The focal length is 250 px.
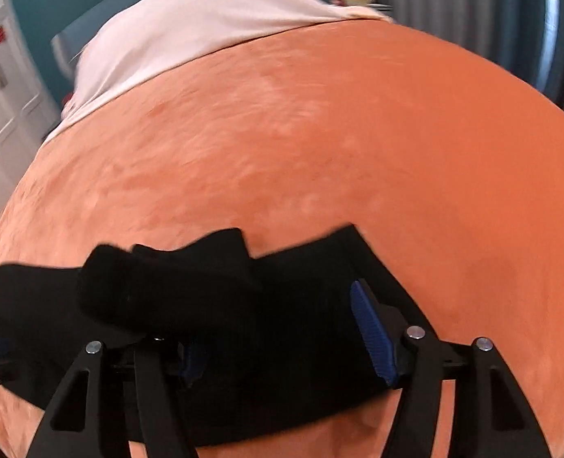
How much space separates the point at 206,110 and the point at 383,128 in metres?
0.30

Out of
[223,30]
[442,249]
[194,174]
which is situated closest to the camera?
[442,249]

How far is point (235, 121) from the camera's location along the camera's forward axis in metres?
0.34

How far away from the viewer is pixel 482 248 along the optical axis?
0.16m

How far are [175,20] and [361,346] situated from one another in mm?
1107

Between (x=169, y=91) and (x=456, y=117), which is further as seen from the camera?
(x=169, y=91)

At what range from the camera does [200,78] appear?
1.755ft

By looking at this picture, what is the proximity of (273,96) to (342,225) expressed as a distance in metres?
0.28

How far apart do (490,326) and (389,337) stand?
0.13 m

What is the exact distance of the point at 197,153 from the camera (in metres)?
0.31

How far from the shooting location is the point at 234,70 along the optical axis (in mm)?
506

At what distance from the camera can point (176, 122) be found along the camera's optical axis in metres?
0.40

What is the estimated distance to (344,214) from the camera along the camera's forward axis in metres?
0.20

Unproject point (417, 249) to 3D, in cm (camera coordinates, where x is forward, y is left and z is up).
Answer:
(17.4, -10.5, -1.7)

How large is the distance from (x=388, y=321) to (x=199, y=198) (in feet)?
0.73

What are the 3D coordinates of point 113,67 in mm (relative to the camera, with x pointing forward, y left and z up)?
(702, 724, 668)

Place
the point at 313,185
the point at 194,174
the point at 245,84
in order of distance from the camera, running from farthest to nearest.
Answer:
the point at 245,84 → the point at 194,174 → the point at 313,185

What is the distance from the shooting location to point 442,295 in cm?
14.8

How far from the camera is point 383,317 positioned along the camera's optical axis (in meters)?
0.09

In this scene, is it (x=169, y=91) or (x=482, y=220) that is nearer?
(x=482, y=220)

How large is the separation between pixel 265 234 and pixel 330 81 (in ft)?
1.04

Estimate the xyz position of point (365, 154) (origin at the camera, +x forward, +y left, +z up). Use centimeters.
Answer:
(24.3, -8.8, 7.8)

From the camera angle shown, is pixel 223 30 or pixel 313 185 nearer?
pixel 313 185
